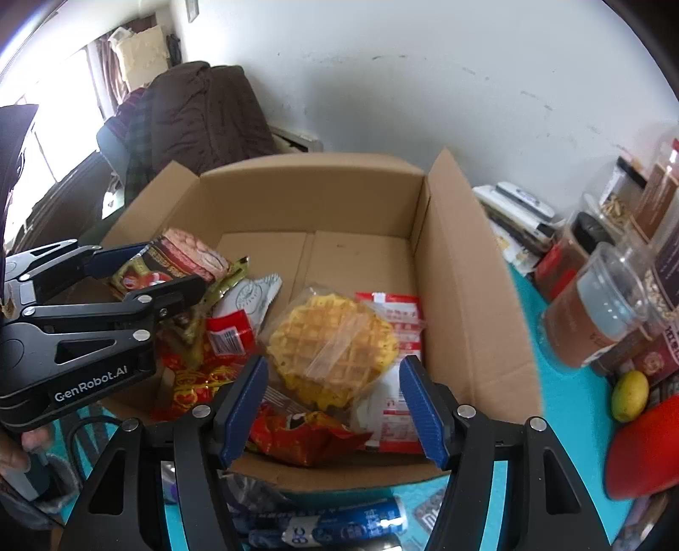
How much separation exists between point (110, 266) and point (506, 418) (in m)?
0.23

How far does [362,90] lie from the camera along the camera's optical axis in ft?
1.48

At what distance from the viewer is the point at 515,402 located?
77 mm

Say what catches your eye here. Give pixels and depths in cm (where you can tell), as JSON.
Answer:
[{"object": "red-and-white packet", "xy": [411, 343], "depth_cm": 19.8}, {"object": "clear-wrapped waffle", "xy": [331, 343]}, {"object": "red crinkled bag", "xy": [306, 436], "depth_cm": 12.3}, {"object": "yellow-green fruit", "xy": [630, 394]}]

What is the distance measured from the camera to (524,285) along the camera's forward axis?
246 millimetres

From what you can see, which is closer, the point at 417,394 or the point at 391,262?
the point at 417,394

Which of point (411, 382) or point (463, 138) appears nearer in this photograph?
point (411, 382)

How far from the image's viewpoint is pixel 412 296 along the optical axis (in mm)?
232

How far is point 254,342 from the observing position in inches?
7.15

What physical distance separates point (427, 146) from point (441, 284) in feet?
1.24

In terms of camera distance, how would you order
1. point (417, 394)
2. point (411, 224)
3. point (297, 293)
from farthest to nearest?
point (411, 224), point (297, 293), point (417, 394)

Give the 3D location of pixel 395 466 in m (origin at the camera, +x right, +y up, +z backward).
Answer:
(0.040, -0.118, -0.143)

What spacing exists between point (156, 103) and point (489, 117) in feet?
2.35

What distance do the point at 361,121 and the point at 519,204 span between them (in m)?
0.41

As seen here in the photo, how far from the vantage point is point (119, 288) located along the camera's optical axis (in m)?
0.12

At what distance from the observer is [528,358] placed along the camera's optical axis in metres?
0.08

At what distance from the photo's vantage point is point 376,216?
265 mm

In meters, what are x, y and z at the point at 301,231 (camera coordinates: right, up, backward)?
(-0.039, 0.066, -0.293)
